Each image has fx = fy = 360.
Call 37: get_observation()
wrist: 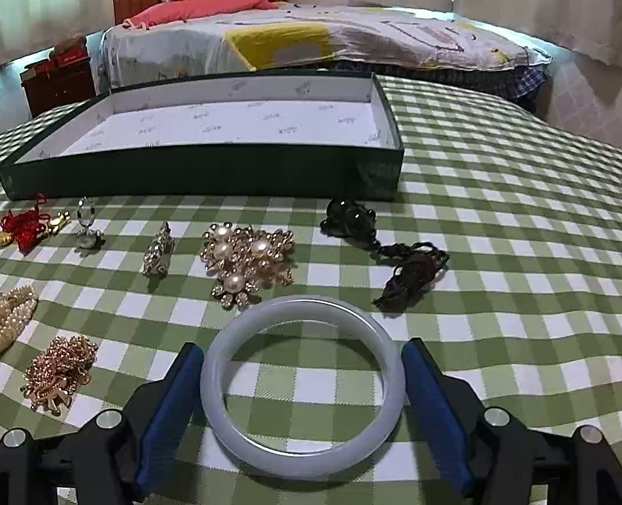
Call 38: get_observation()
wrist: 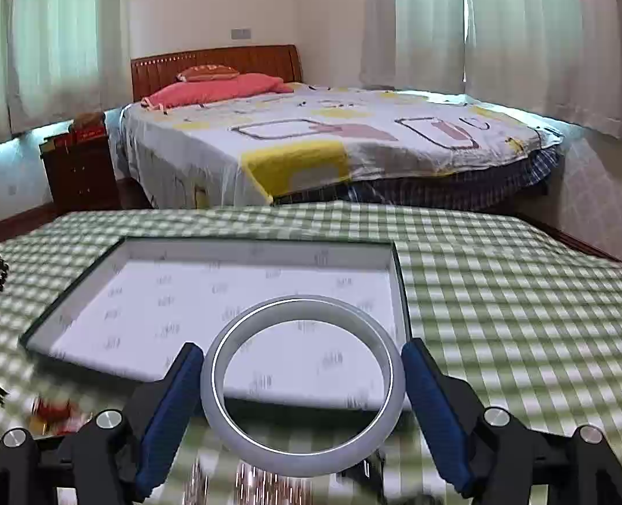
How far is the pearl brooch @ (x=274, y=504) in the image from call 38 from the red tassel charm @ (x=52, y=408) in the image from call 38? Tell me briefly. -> Looks like 0.188 m.
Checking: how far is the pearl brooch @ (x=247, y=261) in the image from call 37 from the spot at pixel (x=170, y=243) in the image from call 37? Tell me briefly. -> About 0.054 m apart.
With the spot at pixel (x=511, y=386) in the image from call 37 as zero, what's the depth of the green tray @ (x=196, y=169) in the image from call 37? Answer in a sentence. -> The green tray @ (x=196, y=169) in the image from call 37 is 0.090 m farther back.
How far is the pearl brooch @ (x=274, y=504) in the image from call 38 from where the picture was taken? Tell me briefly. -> 0.160 m.
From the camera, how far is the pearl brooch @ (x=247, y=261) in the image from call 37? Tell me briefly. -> Approximately 0.159 m.
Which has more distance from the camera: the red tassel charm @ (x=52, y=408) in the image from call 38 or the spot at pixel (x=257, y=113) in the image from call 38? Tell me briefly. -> the spot at pixel (x=257, y=113) in the image from call 38
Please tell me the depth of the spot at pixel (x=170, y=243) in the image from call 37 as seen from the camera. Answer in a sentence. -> The spot at pixel (x=170, y=243) in the image from call 37 sits about 0.182 m away.
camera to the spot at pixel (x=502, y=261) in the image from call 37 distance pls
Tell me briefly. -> About 0.173 m from the camera.
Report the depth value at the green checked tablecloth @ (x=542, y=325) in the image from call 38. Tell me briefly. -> Around 0.293 m.
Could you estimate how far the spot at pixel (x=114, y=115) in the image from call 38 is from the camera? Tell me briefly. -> 2.052 m from the camera.
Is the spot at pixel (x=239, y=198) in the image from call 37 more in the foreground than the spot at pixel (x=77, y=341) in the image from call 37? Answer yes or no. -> no
